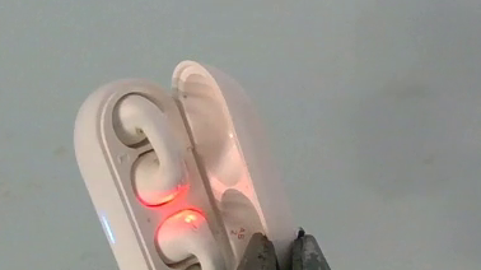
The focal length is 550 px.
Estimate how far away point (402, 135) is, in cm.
35.9
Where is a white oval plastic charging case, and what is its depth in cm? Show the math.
Position in the image: (233, 189)
Opposite edges: (101, 221), (267, 152)
Size in the image = sqrt((267 - 101)^2 + (221 - 152)^2) = 180 px
Physical size ≈ 4.6 cm
Distance from the camera = focal length * physical size / size in the image = 550 * 4.6 / 180 = 14.1 cm
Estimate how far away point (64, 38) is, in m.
0.273
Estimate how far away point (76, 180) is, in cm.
29.0
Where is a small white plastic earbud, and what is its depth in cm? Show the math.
Position in the image: (158, 180)
Opposite edges: (133, 94), (168, 202)
Size in the image = sqrt((168 - 133)^2 + (202 - 94)^2) = 114 px
Physical size ≈ 2.8 cm
Distance from the camera = focal length * physical size / size in the image = 550 * 2.8 / 114 = 13.5 cm
